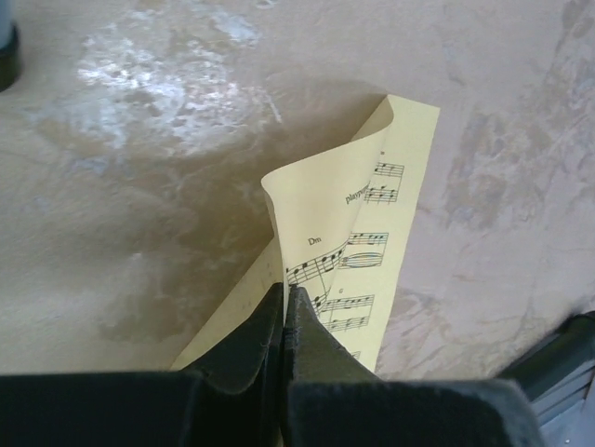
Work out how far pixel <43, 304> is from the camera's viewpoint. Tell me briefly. 15.5 cm.
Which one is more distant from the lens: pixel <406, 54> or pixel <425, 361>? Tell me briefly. Pixel <425, 361>, it's more distant.
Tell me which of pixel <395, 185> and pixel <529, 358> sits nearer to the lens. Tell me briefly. Pixel <395, 185>, by the look of it.
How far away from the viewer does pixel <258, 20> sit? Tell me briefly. Depth: 16.6 cm.
